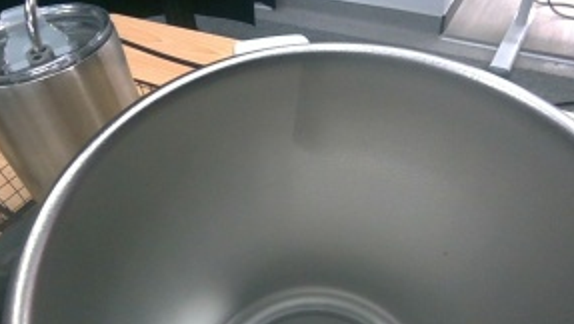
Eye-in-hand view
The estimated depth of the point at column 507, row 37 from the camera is 168.1 cm.
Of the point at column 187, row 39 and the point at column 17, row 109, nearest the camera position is the point at column 17, row 109.
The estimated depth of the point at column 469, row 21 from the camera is 186.3 cm.
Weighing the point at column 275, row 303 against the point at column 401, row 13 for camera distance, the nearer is the point at column 275, row 303.
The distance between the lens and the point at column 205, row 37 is 57.3 cm.
